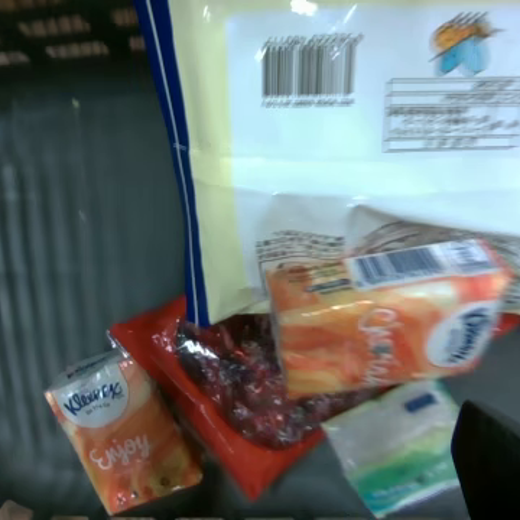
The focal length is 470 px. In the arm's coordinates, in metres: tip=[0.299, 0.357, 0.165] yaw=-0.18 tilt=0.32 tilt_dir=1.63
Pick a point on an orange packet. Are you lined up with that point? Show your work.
Orange packet: at (387, 315)
Where the gripper would land: (236, 313)
Offset right in the picture: about 0.050 m
Offset up in the picture: about 0.008 m
Picture right, in the arm's axes = (cos(yaw), sin(yaw)) = (cos(-0.18), sin(-0.18)) = (0.984, -0.179)
Picture up, in the arm's axes = (-sin(yaw), cos(yaw)) = (0.179, 0.984)
Move = offset right * picture right + offset up * picture up = 0.050 * (0.984, -0.179) + 0.008 * (0.179, 0.984) = (0.051, -0.001) m
New position = tip + move = (0.299, 0.357) + (0.051, -0.001) = (0.350, 0.356) m
Length of the move = sqrt(0.051^2 + (-0.001)^2) = 0.051 m
Lined up (within 0.02 m)? 0.051 >= 0.02, so no
